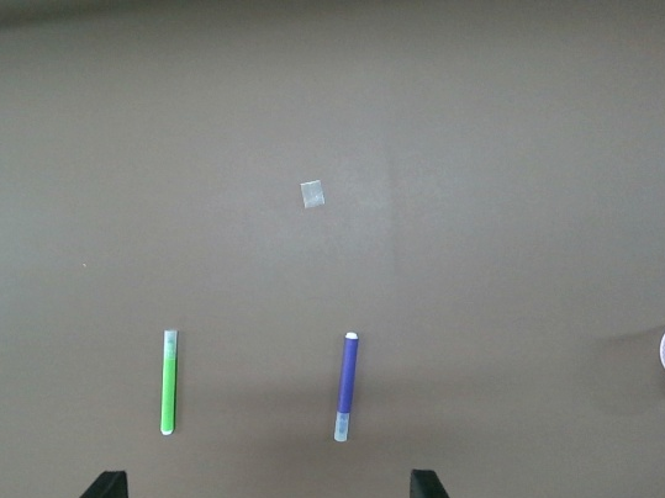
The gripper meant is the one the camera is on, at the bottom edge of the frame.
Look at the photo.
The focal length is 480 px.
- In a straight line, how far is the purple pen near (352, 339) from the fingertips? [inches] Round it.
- 16 inches
